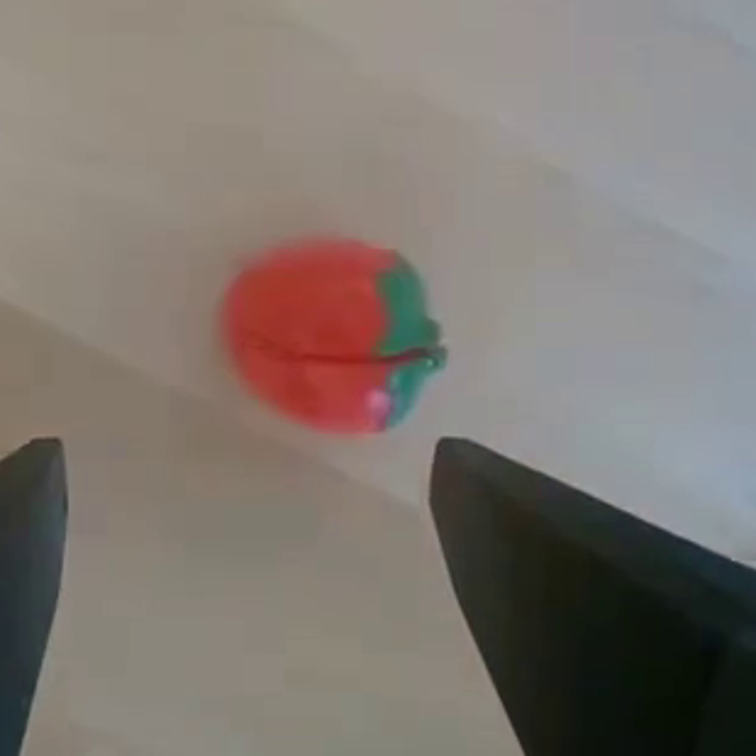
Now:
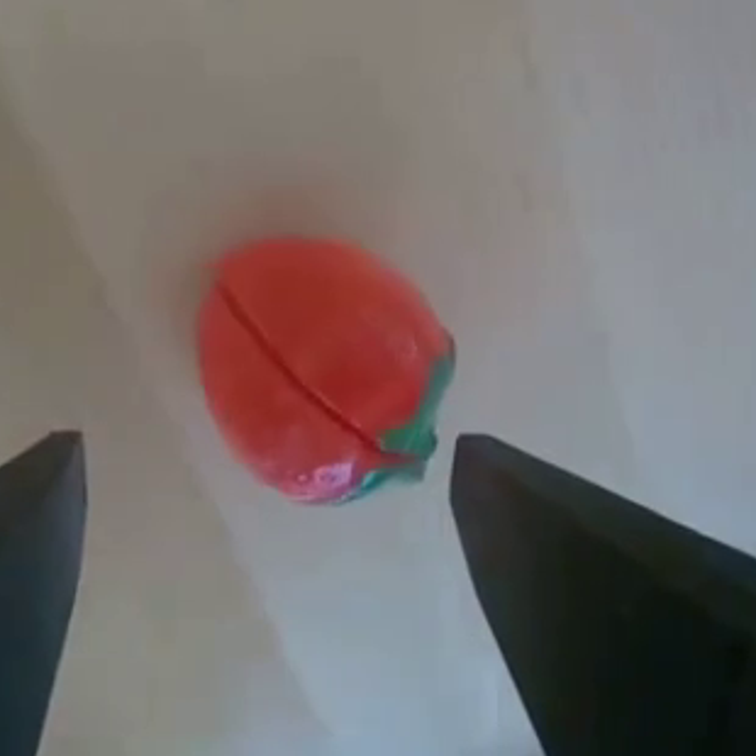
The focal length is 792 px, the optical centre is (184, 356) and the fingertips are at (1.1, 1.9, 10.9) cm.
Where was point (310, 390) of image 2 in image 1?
[317, 354]
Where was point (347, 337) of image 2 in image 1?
[323, 304]
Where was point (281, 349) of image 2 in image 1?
[289, 344]
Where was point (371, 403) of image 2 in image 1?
[361, 334]
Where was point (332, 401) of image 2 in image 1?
[334, 351]
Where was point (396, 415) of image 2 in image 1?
[383, 329]
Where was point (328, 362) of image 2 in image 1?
[317, 328]
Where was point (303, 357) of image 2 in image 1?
[300, 336]
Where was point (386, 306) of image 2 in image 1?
[333, 265]
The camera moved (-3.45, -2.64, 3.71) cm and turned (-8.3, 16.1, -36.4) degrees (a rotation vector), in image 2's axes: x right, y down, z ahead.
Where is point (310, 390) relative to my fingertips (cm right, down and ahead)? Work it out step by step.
Match in image 1: (317, 354)
Lens distortion: small
Corrected for the turn = (317, 354) rotated by (8.3, -16.1, 36.4) degrees = (118, 257)
Parallax in x = 118 - 310 = -192 px
Pixels from centre = 118 - 184 = -66 px
Depth = (focal length * move right - pixels from centre * move ahead) / parallax = (792 * (-3.45) - (-66) * 3.71) / (-192) = (-2732.4 - (-244.86)) / (-192) = -2487.54 / (-192) = 13.0 cm
Right of the camera = (x - centre x) * depth / focal length = (310 - 184) * 13.0 / 792 = 2.1 cm
Down from the camera = (y - centre y) * depth / focal length = (390 - 356) * 13.0 / 792 = 0.6 cm
Offset = (right, down, depth) - fingertips = (2.1, 0.6, 13.0) - (1.1, 1.9, 10.9) = (1.0, -1.3, 2.1) cm
Would closing now pinch that exact spot? no
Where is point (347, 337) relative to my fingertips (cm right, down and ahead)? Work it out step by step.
Match in image 1: (323, 304)
Lens distortion: small
Corrected for the turn = (323, 304) rotated by (8.3, -16.1, 36.4) degrees = (153, 220)
Parallax in x = 153 - 347 = -194 px
Pixels from centre = 153 - 184 = -31 px
Depth = (focal length * move right - pixels from centre * move ahead) / parallax = (792 * (-3.45) - (-31) * 3.71) / (-194) = (-2732.4 - (-115.01)) / (-194) = -2617.39 / (-194) = 13.5 cm
Right of the camera = (x - centre x) * depth / focal length = (347 - 184) * 13.5 / 792 = 2.8 cm
Down from the camera = (y - centre y) * depth / focal length = (337 - 356) * 13.5 / 792 = -0.3 cm
Offset = (right, down, depth) - fingertips = (2.8, -0.3, 13.5) - (1.1, 1.9, 10.9) = (1.7, -2.2, 2.6) cm
Would closing now pinch that exact spot? no
